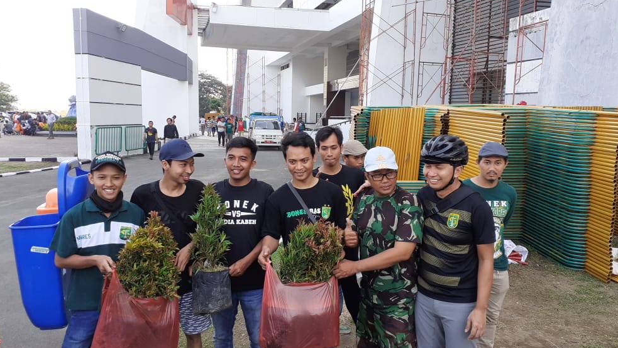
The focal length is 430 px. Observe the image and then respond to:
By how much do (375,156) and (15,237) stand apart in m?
2.26

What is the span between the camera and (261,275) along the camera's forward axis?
112 inches

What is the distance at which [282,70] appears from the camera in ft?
149

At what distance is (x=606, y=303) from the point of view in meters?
4.89

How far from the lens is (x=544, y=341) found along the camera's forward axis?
4.05 m

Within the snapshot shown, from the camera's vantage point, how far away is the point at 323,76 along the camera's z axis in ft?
132

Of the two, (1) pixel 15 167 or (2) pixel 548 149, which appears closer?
(2) pixel 548 149

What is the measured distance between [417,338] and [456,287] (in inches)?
16.7

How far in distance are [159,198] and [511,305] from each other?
4013 mm

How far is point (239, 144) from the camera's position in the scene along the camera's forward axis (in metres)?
2.85

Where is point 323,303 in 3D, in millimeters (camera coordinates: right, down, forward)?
(79, 697, 2343)

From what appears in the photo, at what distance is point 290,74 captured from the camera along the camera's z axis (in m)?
41.3

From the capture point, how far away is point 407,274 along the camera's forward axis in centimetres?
255

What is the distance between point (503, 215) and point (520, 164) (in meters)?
3.95

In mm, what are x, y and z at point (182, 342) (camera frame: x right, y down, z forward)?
(-1133, 1506, 3891)

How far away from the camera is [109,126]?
1798 cm

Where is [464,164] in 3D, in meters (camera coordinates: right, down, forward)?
(0.90, -0.05, 2.51)

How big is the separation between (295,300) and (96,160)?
4.93ft

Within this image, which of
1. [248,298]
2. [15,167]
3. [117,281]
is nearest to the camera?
[117,281]

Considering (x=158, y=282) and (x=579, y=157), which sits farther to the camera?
(x=579, y=157)

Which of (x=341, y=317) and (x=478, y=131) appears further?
(x=478, y=131)

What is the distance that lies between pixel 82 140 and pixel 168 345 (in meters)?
16.6

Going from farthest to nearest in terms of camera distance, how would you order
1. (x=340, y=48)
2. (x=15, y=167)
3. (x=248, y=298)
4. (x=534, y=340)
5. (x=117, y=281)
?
(x=340, y=48), (x=15, y=167), (x=534, y=340), (x=248, y=298), (x=117, y=281)
